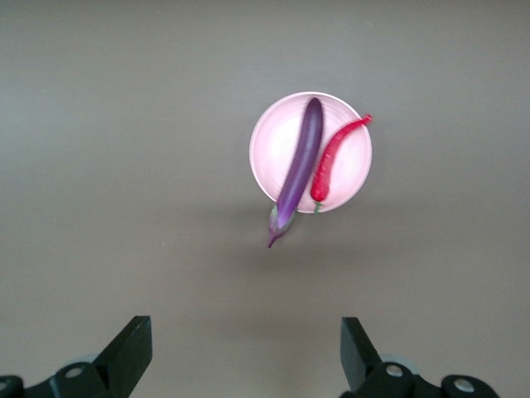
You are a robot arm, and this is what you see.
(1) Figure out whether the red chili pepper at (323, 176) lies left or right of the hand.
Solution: right
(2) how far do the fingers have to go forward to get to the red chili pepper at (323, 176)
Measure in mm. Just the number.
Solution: 375
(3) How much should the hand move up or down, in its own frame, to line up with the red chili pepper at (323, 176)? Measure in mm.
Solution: up by 73
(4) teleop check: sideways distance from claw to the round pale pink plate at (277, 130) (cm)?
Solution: right by 2.5
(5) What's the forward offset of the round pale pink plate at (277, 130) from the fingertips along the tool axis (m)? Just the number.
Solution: 0.391
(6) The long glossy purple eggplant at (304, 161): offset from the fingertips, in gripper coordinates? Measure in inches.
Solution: right by 2.7, up by 3.8, forward by 14.1
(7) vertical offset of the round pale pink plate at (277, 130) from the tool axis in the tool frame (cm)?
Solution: up by 15.0
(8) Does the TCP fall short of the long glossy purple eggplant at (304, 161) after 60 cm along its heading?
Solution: No.
